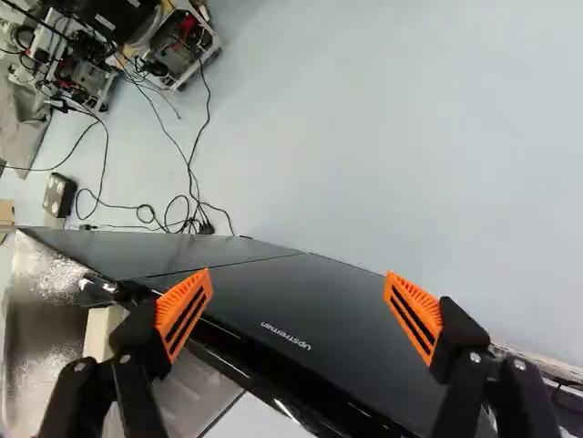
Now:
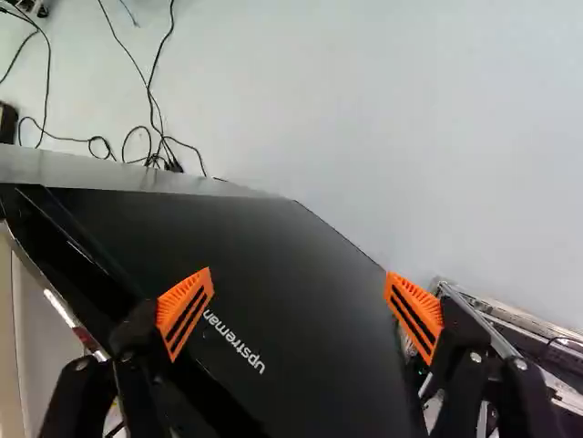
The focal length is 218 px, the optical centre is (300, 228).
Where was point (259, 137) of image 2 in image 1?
[278, 200]
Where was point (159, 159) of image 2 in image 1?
[195, 221]
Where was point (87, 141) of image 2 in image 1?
[136, 208]
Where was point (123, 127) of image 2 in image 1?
[166, 197]
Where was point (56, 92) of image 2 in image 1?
[111, 169]
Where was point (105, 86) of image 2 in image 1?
[153, 164]
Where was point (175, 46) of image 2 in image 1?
[211, 132]
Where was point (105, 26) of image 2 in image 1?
[154, 119]
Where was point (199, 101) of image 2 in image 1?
[228, 174]
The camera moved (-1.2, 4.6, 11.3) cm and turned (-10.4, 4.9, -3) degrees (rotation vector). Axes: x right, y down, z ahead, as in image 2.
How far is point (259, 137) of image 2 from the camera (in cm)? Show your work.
In image 1: (278, 200)
Lens distortion: small
Corrected for the turn = (278, 200) rotated by (10.4, -4.9, 3) degrees = (260, 156)
Parallax in y = 156 − 137 = 19 px
Pixels from centre = 156 − 228 = -72 px
Depth = (focal length × move down − pixels from centre × move ahead) ÷ parallax = (218 × 4.6 − (-72) × 11.3) ÷ 19 = (1002.8 − (-813.6)) ÷ 19 = 1816.4 ÷ 19 = 95.6 cm
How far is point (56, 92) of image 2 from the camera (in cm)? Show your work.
In image 1: (111, 169)
Lens distortion: too large to triangulate
Depth by eye ≈ 132.0 cm
